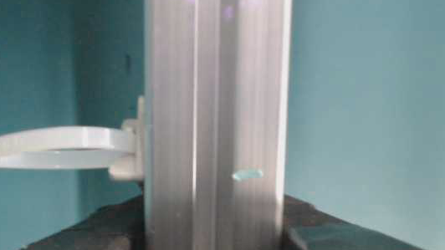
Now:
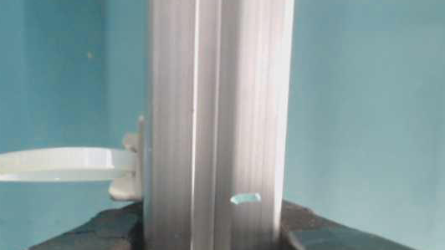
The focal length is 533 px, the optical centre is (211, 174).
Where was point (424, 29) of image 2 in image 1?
out of view
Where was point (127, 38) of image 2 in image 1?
out of view
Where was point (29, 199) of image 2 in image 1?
out of view
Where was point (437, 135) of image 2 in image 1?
out of view
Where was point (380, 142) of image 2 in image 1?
out of view
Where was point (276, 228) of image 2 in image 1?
moved
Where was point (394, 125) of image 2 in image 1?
out of view
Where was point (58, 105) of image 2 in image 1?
out of view
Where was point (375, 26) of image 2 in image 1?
out of view
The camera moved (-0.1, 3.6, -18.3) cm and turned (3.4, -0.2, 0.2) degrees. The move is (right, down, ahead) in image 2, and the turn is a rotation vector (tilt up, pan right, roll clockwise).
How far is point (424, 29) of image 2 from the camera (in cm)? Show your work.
In image 1: out of view, so can't triangulate
Depth ≈ 37.9 cm
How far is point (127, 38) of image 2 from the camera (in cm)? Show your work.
In image 1: out of view, so can't triangulate
Depth ≈ 37.9 cm
